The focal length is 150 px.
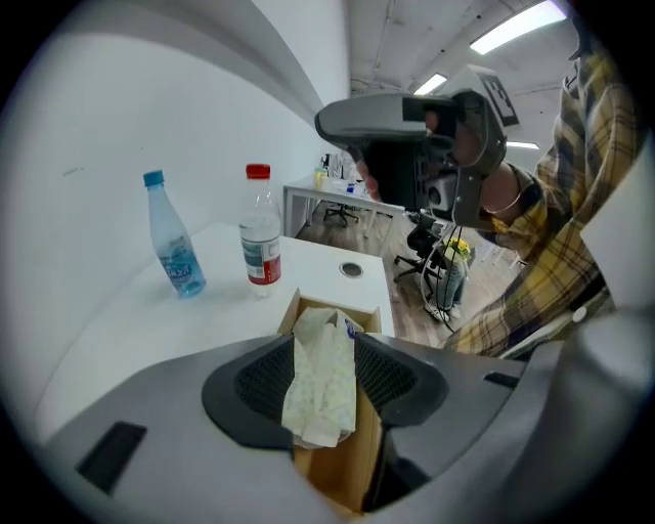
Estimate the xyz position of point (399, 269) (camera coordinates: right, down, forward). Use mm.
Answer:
(823, 120, 1648)

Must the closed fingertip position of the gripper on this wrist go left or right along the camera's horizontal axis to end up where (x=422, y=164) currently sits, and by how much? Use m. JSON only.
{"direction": "right", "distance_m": 0.086}

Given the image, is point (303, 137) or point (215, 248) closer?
point (215, 248)

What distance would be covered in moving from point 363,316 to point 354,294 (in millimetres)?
124

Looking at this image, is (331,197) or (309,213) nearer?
(331,197)

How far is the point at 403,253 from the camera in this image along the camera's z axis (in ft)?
6.409

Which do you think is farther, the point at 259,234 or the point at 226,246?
the point at 226,246

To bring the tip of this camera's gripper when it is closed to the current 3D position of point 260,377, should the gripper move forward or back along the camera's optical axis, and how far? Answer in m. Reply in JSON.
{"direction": "back", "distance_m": 0.044}

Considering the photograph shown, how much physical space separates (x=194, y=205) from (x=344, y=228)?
6.522 feet

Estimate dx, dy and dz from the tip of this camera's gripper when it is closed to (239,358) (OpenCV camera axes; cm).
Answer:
(-5.1, -0.4, -4.7)

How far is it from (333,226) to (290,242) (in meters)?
1.840

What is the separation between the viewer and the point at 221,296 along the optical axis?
0.931 feet

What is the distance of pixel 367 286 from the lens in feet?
1.228

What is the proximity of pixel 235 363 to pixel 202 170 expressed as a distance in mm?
604

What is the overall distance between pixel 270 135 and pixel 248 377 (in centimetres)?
104.3

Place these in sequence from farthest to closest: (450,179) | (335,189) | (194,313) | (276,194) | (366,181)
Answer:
1. (335,189)
2. (276,194)
3. (194,313)
4. (366,181)
5. (450,179)

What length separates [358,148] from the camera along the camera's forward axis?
0.127m

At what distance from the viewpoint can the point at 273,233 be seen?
0.771 ft

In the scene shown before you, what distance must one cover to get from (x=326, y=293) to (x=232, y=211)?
1.928 feet

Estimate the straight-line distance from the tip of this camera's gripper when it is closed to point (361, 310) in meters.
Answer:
0.124

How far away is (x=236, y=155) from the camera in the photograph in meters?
0.526

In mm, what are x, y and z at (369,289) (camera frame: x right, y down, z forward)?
(106, 74, 367)

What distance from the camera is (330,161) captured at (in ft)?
7.161

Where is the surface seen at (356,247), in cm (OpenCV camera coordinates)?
(37.5, -15.0, 191.1)

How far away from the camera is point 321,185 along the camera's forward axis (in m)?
1.111

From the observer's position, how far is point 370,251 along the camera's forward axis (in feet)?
6.188

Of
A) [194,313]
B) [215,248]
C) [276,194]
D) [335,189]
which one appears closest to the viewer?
[194,313]
